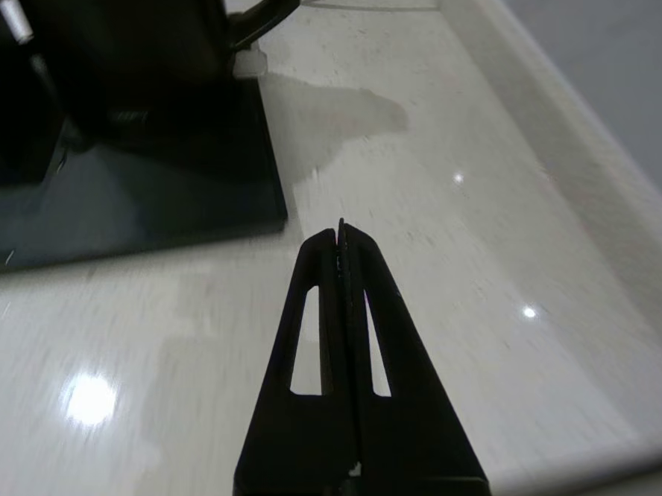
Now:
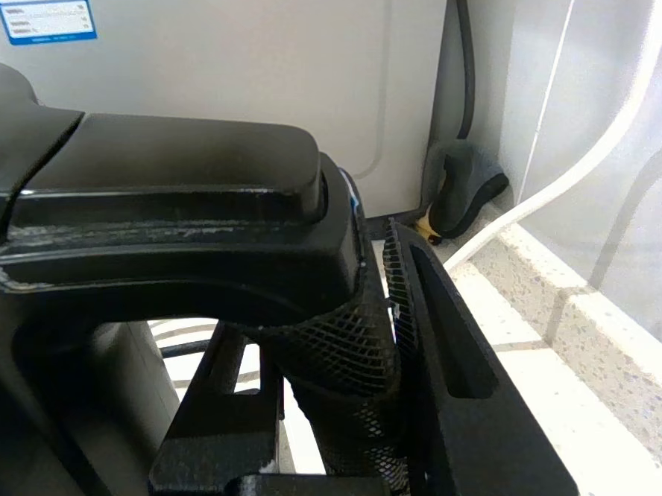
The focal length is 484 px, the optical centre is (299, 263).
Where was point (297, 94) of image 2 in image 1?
out of view
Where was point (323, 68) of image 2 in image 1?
out of view
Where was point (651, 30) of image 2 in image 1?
out of view
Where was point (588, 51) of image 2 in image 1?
out of view
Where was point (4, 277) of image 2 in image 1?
out of view
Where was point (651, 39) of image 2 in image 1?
out of view
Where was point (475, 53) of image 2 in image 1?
out of view
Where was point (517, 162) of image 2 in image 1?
out of view
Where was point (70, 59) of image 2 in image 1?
out of view
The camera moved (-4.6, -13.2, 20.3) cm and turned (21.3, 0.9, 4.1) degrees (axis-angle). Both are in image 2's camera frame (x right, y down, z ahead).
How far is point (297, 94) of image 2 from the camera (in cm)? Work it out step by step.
Same point in image 1: out of view, so can't triangulate
Depth by eye ≈ 30.5 cm
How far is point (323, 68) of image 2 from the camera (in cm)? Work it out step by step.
Same point in image 1: out of view, so can't triangulate
Depth by eye ≈ 29.9 cm
